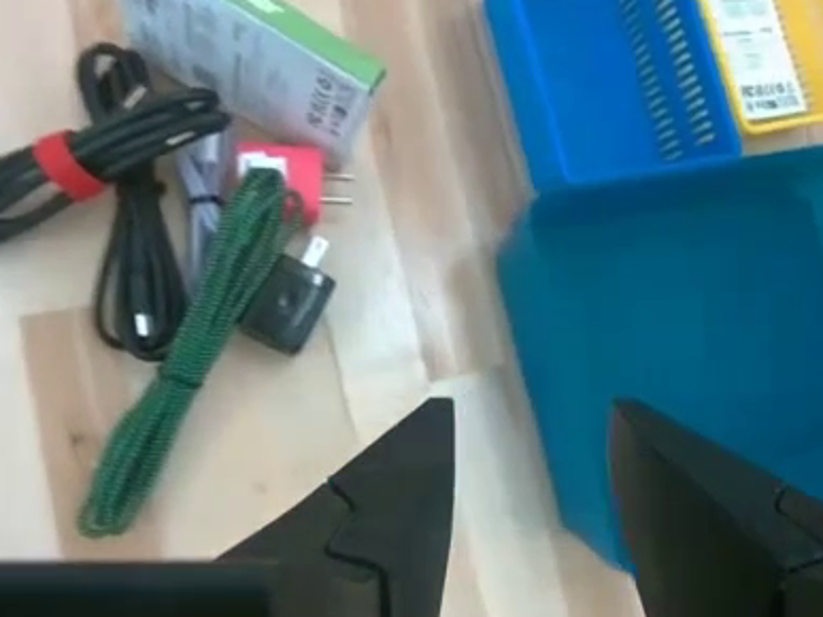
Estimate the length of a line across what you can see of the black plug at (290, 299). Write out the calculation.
True size ≈ 5.5 cm
Opposite edges: (268, 343), (322, 239)
Apparent size = sqrt((322 - 268)^2 + (343 - 239)^2) = 117 px
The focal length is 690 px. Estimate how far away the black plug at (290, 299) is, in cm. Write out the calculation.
Depth = focal length * true size / apparent size = 690 * 5.5 / 117 = 32.4 cm
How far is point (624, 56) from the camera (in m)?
0.43
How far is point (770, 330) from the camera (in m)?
0.43
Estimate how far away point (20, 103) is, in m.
0.32
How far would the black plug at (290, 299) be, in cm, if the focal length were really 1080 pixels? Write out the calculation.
Depth = focal length * true size / apparent size = 1080 * 5.5 / 117 = 50.8 cm
